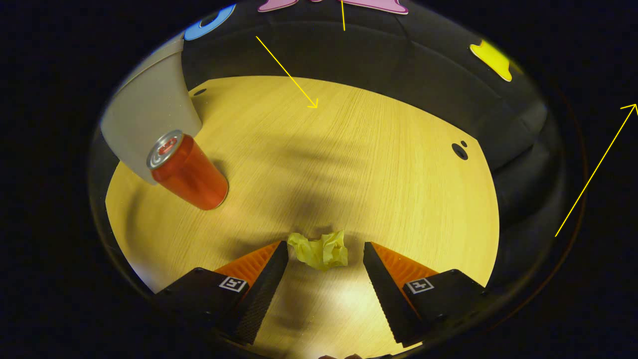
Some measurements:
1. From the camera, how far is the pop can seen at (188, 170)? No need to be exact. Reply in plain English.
It's 10 cm away.
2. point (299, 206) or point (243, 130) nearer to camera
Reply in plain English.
Looks like point (299, 206).
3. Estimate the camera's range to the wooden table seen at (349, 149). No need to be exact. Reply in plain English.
Estimated at 24 cm.
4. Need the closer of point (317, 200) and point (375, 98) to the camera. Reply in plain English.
It's point (317, 200).
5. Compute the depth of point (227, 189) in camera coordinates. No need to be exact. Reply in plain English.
Around 18 cm.
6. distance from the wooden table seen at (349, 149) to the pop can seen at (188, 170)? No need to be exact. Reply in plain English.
That's roughly 22 cm.
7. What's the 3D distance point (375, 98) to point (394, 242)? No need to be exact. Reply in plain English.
Just about 40 cm.
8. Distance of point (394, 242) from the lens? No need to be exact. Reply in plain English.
Roughly 17 cm from the viewpoint.
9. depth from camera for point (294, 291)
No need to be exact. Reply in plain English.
13 cm, roughly.
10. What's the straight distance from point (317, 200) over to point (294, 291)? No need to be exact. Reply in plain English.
Around 13 cm, point to point.
